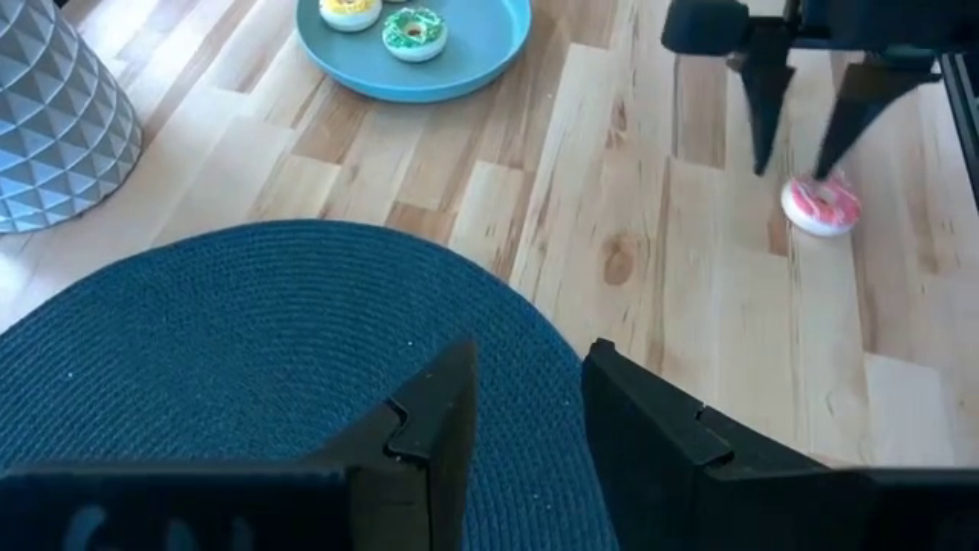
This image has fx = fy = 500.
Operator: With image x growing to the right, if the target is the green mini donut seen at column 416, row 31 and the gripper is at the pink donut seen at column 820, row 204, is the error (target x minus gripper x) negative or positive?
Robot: negative
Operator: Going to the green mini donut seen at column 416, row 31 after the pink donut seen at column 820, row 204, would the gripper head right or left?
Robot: left
